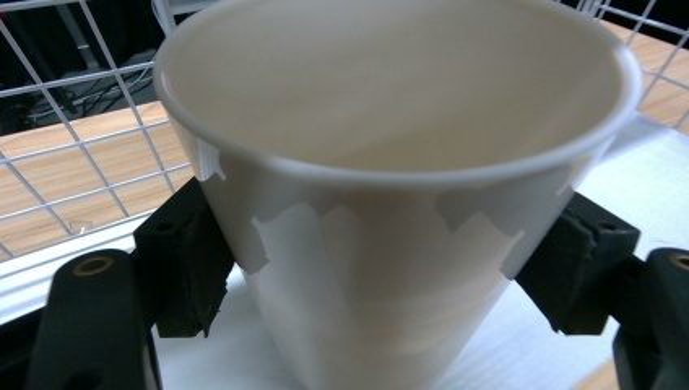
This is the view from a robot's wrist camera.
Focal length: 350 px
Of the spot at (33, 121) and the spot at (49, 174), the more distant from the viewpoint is the spot at (33, 121).
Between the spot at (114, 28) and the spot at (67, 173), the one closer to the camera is the spot at (67, 173).
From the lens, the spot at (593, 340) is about 0.13 m away.
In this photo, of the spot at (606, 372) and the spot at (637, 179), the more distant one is the spot at (637, 179).
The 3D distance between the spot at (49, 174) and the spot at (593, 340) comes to 0.30 m.
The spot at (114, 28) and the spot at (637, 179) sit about 1.96 m from each other.
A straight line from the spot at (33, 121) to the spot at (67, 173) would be 1.38 m long.
